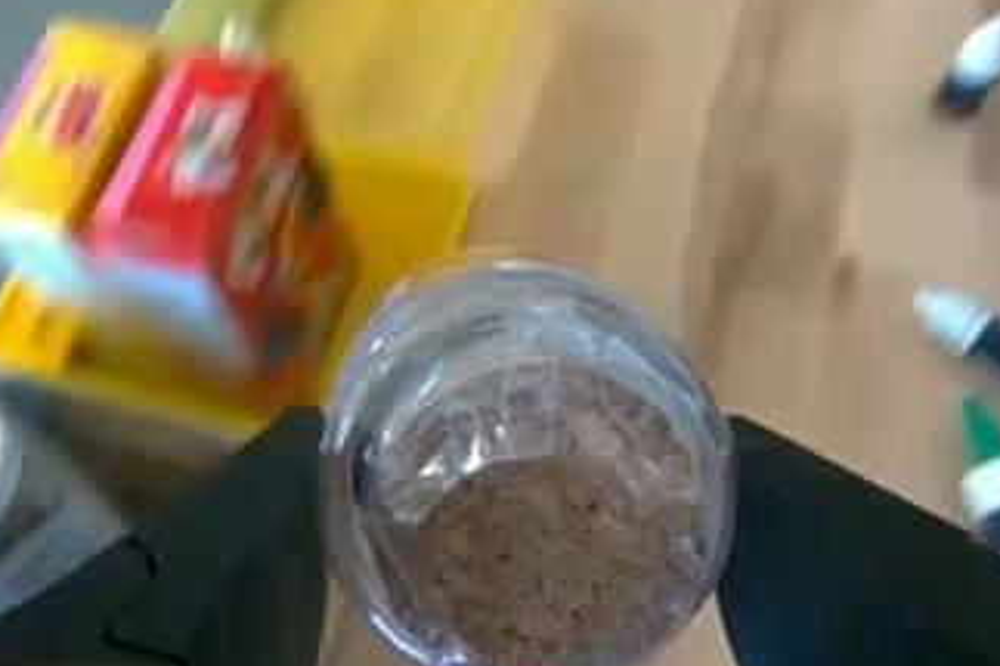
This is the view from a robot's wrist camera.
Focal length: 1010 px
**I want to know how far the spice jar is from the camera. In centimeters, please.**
8.4 centimetres

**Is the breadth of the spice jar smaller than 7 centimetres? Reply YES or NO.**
YES

